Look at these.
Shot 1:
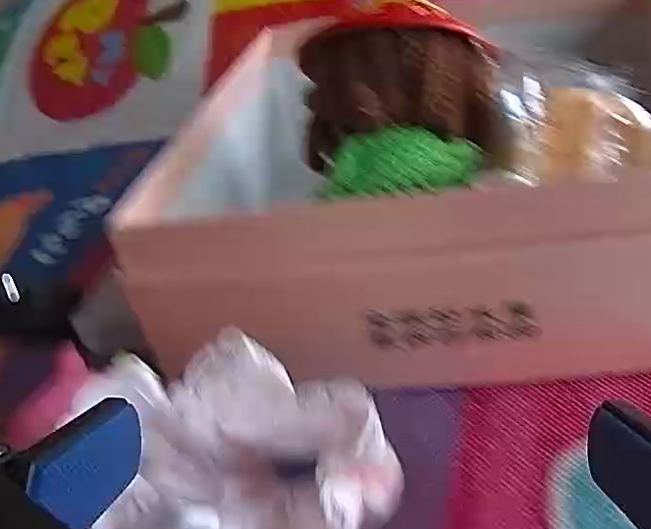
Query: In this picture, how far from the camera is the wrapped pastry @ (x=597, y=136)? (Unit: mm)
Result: 219 mm
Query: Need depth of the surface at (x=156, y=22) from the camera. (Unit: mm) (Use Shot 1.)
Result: 495 mm
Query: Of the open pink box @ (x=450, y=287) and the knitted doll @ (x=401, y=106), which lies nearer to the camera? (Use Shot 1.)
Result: the open pink box
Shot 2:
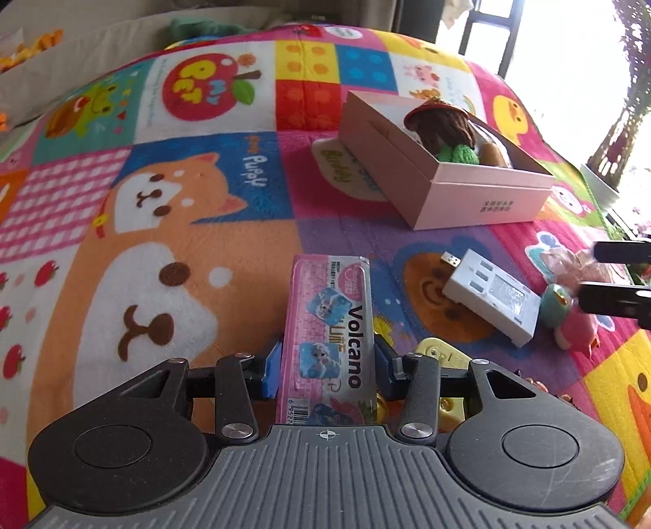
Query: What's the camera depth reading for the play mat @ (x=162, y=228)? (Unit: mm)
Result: 220 mm
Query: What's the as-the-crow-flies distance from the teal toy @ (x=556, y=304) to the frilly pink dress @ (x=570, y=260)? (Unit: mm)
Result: 66 mm
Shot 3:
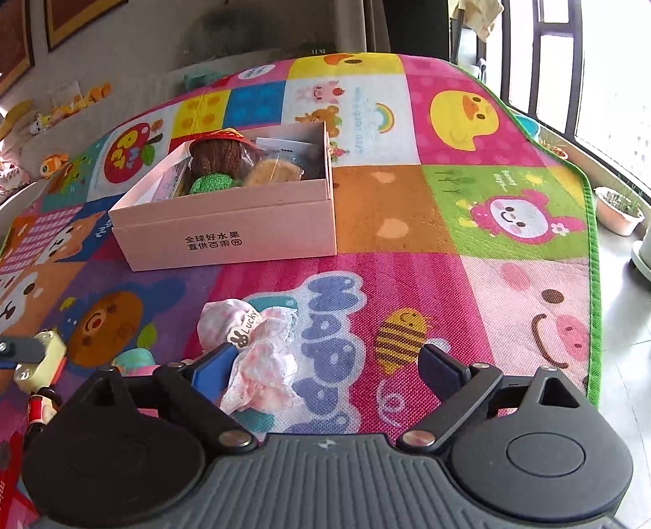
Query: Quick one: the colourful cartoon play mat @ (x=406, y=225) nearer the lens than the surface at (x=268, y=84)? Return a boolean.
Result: true
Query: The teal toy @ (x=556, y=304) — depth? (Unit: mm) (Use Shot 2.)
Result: 185 mm
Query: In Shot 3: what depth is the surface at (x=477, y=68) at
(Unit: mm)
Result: 2626 mm
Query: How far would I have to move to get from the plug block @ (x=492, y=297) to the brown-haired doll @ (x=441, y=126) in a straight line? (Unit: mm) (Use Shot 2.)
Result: 187 mm
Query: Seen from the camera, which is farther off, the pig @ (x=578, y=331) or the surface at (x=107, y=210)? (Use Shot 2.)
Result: the surface at (x=107, y=210)
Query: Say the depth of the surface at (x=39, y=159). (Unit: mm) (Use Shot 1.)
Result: 491 mm
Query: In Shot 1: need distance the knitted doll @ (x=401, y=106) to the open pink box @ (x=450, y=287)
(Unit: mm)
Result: 80 mm
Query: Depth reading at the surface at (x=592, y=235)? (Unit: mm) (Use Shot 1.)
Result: 185 mm
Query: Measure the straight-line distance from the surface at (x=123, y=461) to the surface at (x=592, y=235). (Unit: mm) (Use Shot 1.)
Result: 132 mm
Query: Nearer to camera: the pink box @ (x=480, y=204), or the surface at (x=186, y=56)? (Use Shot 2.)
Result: the pink box @ (x=480, y=204)
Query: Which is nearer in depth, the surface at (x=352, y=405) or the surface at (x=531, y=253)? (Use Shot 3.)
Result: the surface at (x=352, y=405)
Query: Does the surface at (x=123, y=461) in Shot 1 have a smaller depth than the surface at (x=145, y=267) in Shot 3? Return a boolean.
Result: true
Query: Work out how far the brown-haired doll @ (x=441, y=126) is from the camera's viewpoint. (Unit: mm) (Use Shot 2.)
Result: 275 mm
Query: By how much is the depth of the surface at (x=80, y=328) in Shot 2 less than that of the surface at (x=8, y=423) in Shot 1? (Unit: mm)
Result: 106 mm
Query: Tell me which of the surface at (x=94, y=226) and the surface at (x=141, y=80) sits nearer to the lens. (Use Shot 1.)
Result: the surface at (x=94, y=226)
